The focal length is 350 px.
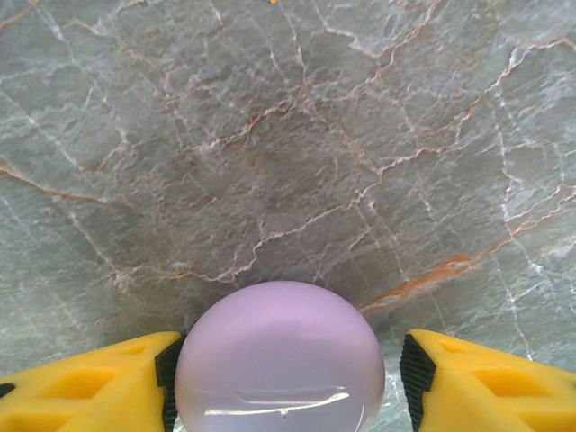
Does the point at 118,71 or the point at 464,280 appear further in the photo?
the point at 464,280

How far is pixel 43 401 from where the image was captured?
59 millimetres

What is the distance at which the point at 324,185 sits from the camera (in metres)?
0.082

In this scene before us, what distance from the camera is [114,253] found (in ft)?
0.275

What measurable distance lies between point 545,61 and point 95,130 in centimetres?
9.9

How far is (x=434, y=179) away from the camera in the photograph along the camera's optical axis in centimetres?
8.3

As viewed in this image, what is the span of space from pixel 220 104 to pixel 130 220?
0.034 m

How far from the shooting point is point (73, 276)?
0.085m

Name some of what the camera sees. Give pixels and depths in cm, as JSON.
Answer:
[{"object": "lilac case", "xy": [280, 355], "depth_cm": 7.3}]

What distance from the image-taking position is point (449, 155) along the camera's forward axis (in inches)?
3.22

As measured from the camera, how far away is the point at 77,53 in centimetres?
7.0

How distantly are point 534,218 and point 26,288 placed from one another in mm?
127

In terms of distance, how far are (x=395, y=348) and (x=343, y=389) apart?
0.029 meters

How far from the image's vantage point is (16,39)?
2.72 inches

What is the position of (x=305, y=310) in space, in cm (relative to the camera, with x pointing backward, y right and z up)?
(-7.5, 0.3, -2.1)

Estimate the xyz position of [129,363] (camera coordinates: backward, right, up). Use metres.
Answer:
(-0.071, -0.033, -0.031)
